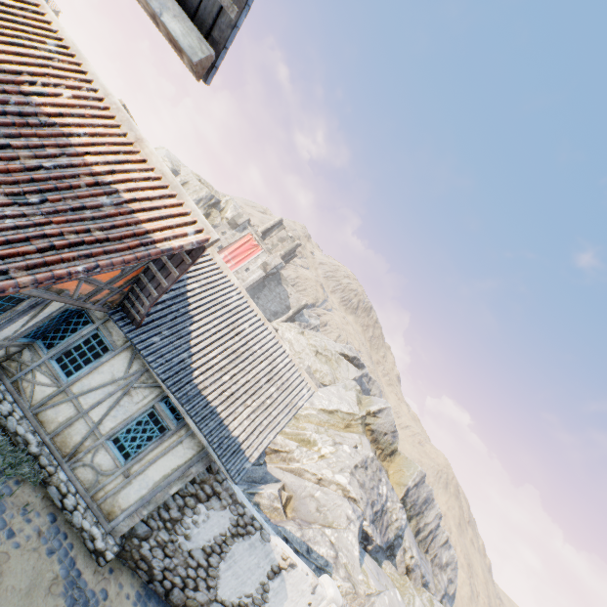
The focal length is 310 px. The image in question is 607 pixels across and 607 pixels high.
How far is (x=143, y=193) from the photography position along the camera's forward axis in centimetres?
555

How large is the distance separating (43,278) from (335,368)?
37568mm

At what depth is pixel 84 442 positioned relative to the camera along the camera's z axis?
24.7 ft

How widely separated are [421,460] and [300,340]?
51.9m

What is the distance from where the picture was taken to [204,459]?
7908mm

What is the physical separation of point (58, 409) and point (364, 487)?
18.5 m

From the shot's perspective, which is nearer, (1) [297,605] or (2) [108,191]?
(2) [108,191]

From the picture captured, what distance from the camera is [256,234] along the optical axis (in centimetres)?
4319

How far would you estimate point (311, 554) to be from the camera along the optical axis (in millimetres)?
13200

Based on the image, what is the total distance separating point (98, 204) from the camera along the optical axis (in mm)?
4913

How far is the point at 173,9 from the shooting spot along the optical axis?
124 inches

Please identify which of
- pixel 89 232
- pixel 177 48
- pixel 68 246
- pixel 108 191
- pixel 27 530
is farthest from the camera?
pixel 27 530

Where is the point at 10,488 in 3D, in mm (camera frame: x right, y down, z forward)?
(-6070, 3822, 6447)

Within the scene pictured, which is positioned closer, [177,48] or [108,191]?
[177,48]

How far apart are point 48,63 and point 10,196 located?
3.18 metres

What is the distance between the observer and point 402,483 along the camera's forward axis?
28008 mm

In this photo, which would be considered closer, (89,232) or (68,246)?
(68,246)

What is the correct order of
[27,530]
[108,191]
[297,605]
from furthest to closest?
[297,605] > [27,530] > [108,191]

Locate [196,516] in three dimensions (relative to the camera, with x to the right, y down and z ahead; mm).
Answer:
(-2778, 5543, 8116)

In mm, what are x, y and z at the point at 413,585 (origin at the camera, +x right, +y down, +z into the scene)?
(7986, 20411, 22654)

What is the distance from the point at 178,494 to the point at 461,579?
217 feet

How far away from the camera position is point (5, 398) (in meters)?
7.35

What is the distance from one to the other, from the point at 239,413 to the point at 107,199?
5.90 metres
